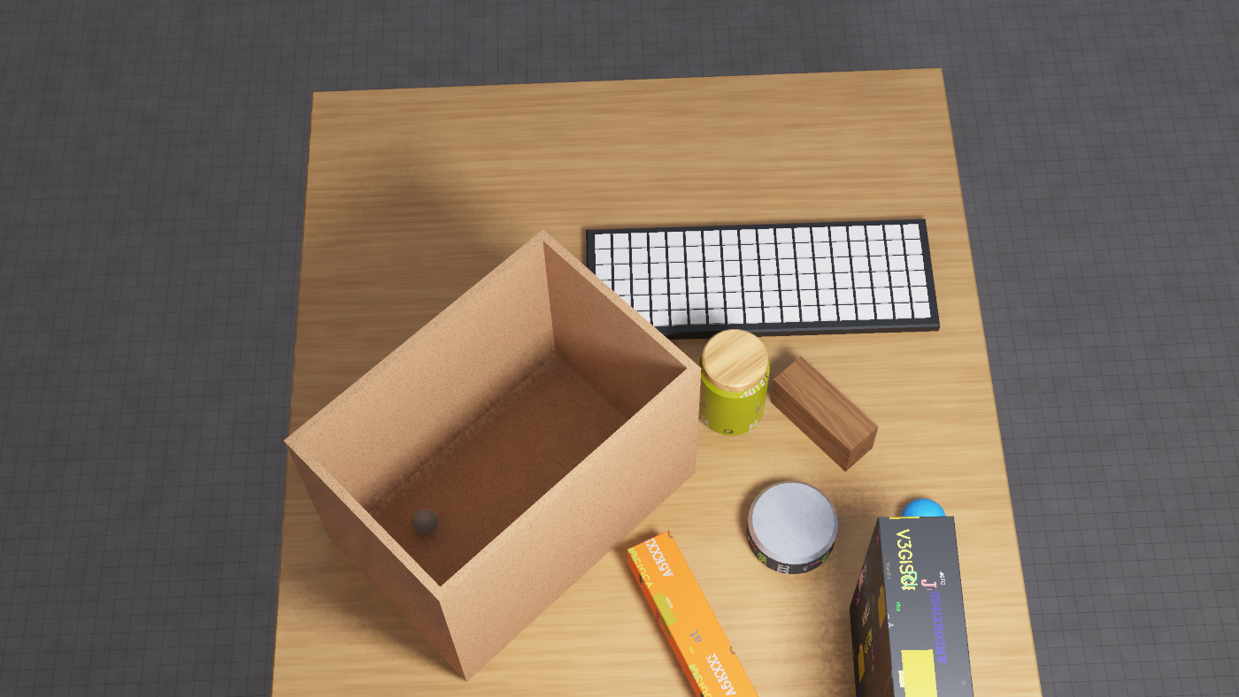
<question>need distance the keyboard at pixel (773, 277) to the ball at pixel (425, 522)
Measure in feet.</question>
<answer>1.4</answer>
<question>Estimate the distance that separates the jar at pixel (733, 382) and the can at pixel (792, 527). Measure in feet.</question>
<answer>0.5</answer>
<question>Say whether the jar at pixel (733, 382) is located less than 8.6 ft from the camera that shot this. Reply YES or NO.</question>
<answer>YES.</answer>
